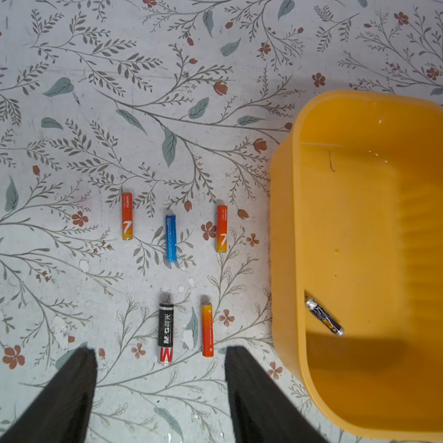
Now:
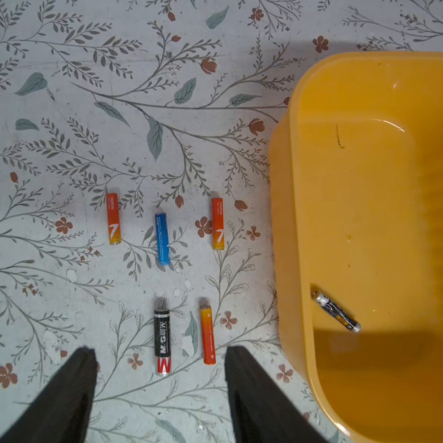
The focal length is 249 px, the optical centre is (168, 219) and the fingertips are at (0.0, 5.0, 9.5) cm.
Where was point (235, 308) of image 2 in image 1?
[233, 307]
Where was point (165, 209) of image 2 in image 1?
[174, 211]
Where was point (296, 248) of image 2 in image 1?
[294, 252]
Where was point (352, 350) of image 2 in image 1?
[336, 352]
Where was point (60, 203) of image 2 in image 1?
[78, 197]
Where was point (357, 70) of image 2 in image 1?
[349, 105]
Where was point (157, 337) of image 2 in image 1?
[161, 329]
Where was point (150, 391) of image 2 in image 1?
[151, 379]
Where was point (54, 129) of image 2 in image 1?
[77, 130]
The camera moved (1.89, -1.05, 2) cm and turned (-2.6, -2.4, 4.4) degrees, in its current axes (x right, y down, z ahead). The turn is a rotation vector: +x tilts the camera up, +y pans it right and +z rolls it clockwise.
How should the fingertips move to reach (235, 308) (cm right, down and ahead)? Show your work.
Same point in image 1: (233, 307)
Lens distortion: small
With the camera's turn undone = (233, 307) rotated by (2.6, 2.4, -4.4) degrees = (249, 290)
Parallax in y = 290 - 308 = -18 px
Pixels from centre = 290 - 219 = 71 px
Depth = (focal length · move down - pixels from centre · move ahead) / parallax = (249 · (-1.05) - 71 · 2) / (-18) = (-261.45 - 142) / (-18) = -403.45 / (-18) = 22.4 cm
Right of the camera ≈ 6.1 cm
Down from the camera ≈ 7.5 cm
From the fingertips = (right, down, depth) - fingertips = (6.1, 7.5, 22.4) - (0.0, 5.0, 9.5) = (6.1, 2.5, 12.9) cm
Would the fingertips close on that exact spot? no
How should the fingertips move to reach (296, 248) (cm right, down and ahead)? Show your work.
Same point in image 1: (294, 252)
Lens distortion: small
With the camera's turn undone = (294, 252) rotated by (2.6, 2.4, -4.4) degrees = (309, 231)
Parallax in y = 231 - 248 = -17 px
Pixels from centre = 231 - 219 = 12 px
Depth = (focal length · move down - pixels from centre · move ahead) / parallax = (249 · (-1.05) - 12 · 2) / (-17) = (-261.45 - 24) / (-17) = -285.45 / (-17) = 16.8 cm
Right of the camera ≈ 8.7 cm
Down from the camera ≈ 1.8 cm
From the fingertips = (right, down, depth) - fingertips = (8.7, 1.8, 16.8) - (0.0, 5.0, 9.5) = (8.7, -3.2, 7.3) cm
Would the fingertips close on that exact spot? no
